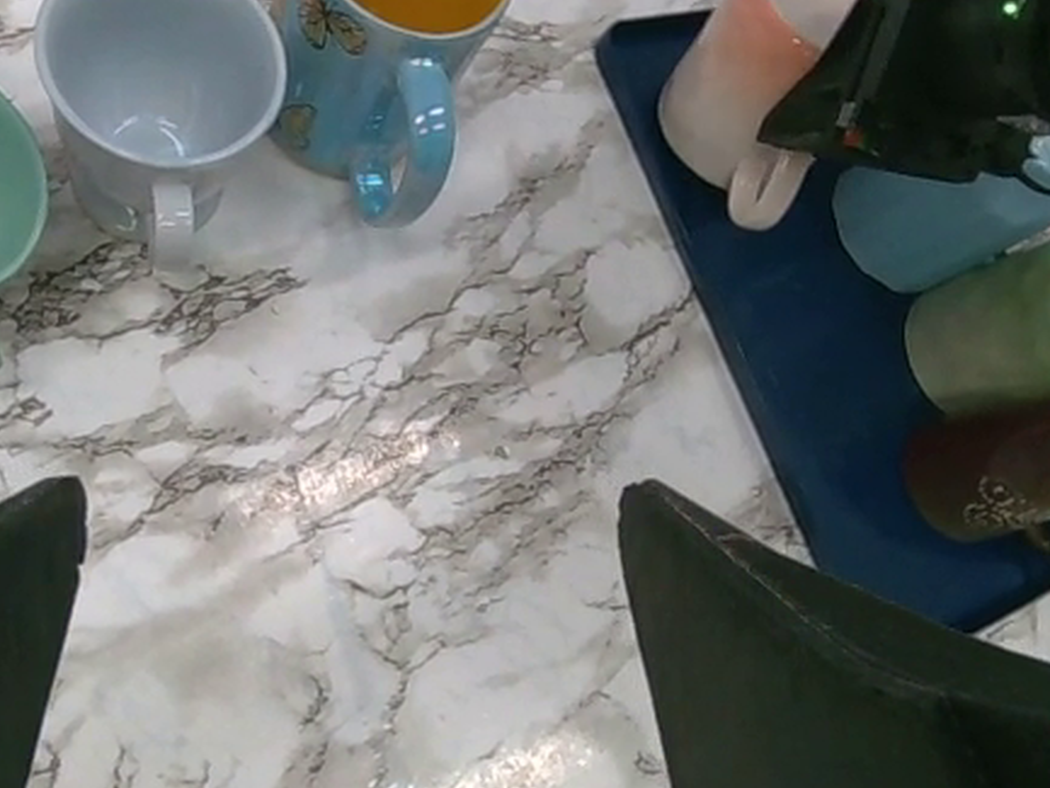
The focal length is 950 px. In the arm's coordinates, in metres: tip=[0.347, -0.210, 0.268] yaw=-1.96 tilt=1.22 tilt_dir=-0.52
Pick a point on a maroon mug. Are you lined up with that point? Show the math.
Maroon mug: at (1000, 474)
Going straight down, the gripper lands at: (178, 621)
Error right in the picture: about 0.378 m
Error up in the picture: about 0.071 m
Picture right, in the arm's axes = (cos(yaw), sin(yaw)) = (cos(-1.96), sin(-1.96)) = (-0.379, -0.925)
Picture up, in the arm's axes = (-sin(yaw), cos(yaw)) = (0.925, -0.379)
Move = error right * picture right + error up * picture up = 0.378 * (-0.379, -0.925) + 0.071 * (0.925, -0.379) = (-0.078, -0.377) m
New position = tip + move = (0.347, -0.210) + (-0.078, -0.377) = (0.269, -0.587) m
Length of the move = sqrt((-0.078)^2 + (-0.377)^2) = 0.385 m
Lined up (within 0.02 m)? 0.385 >= 0.02, so no
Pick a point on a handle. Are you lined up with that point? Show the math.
Handle: at (423, 86)
Going straight down, the gripper lands at: (178, 621)
Error right in the picture: about 0.064 m
Error up in the picture: about 0.184 m
Picture right, in the arm's axes = (cos(yaw), sin(yaw)) = (cos(-1.96), sin(-1.96)) = (-0.379, -0.925)
Picture up, in the arm's axes = (-sin(yaw), cos(yaw)) = (0.925, -0.379)
Move = error right * picture right + error up * picture up = 0.064 * (-0.379, -0.925) + 0.184 * (0.925, -0.379) = (0.146, -0.129) m
New position = tip + move = (0.347, -0.210) + (0.146, -0.129) = (0.493, -0.339) m
Length of the move = sqrt(0.146^2 + (-0.129)^2) = 0.195 m
Lined up (within 0.02 m)? 0.195 >= 0.02, so no
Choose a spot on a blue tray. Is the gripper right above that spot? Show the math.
Blue tray: at (806, 328)
Going straight down, the gripper lands at: (178, 621)
Error right in the picture: about 0.319 m
Error up in the picture: about 0.158 m
Picture right, in the arm's axes = (cos(yaw), sin(yaw)) = (cos(-1.96), sin(-1.96)) = (-0.379, -0.925)
Picture up, in the arm's axes = (-sin(yaw), cos(yaw)) = (0.925, -0.379)
Move = error right * picture right + error up * picture up = 0.319 * (-0.379, -0.925) + 0.158 * (0.925, -0.379) = (0.025, -0.355) m
New position = tip + move = (0.347, -0.210) + (0.025, -0.355) = (0.372, -0.565) m
Length of the move = sqrt(0.025^2 + (-0.355)^2) = 0.356 m
Lined up (within 0.02 m)? 0.356 >= 0.02, so no
